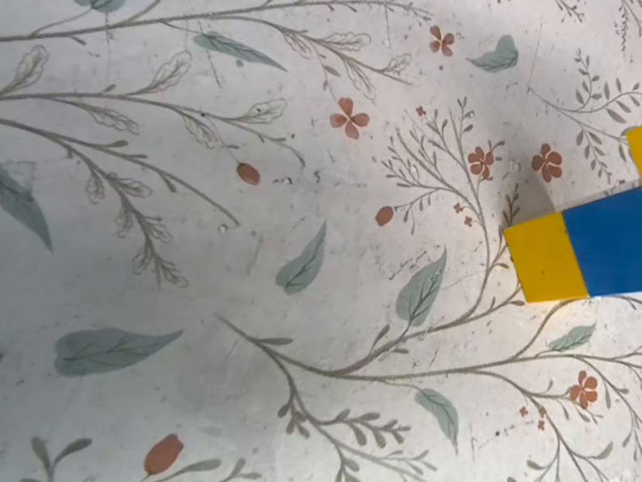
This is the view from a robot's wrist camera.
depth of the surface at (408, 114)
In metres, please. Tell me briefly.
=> 0.218 metres from the camera.
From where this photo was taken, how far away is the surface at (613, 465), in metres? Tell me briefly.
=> Somewhere near 0.222 metres.
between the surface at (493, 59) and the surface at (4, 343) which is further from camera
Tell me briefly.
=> the surface at (493, 59)
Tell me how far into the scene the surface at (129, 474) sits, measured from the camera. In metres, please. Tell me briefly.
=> Roughly 0.177 metres from the viewpoint.
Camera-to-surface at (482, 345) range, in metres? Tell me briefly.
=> Looks like 0.213 metres.
